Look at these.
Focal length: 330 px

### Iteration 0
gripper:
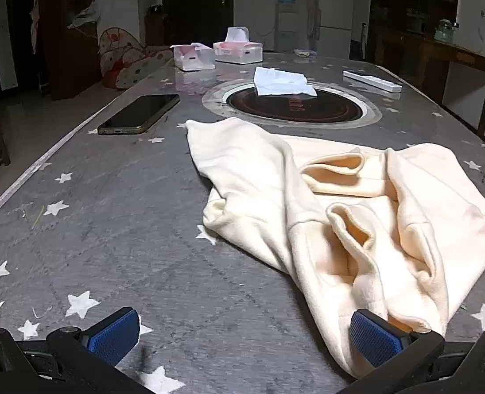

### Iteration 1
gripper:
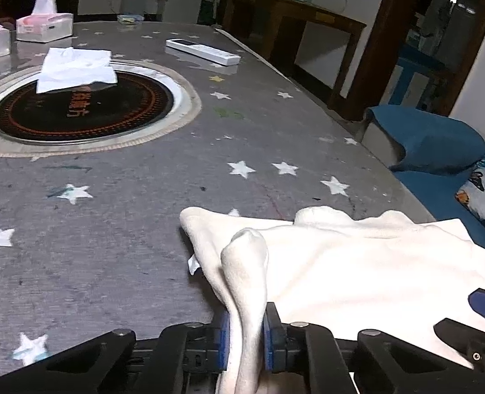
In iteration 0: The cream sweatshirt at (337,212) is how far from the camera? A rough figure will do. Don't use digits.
One hundred ninety millimetres
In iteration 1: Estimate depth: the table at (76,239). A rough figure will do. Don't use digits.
One hundred ninety-four millimetres
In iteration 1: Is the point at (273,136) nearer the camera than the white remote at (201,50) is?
Yep
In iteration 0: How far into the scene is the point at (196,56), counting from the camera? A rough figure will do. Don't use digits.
Seven hundred eighty-two millimetres
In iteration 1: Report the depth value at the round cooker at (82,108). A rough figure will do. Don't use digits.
Three hundred forty-nine millimetres
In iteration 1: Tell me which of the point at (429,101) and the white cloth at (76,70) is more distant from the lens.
The point at (429,101)
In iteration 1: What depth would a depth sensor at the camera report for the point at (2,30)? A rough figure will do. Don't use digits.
Four hundred fifty-six millimetres
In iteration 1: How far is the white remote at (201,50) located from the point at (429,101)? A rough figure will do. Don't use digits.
Three thousand two hundred fifty-four millimetres
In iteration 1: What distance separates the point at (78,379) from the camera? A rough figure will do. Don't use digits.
Sixty-one millimetres
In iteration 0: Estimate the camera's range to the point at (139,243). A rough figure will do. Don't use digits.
Two hundred forty-three millimetres
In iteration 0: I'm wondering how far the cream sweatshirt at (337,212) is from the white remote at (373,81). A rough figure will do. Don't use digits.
Six hundred fifty-five millimetres
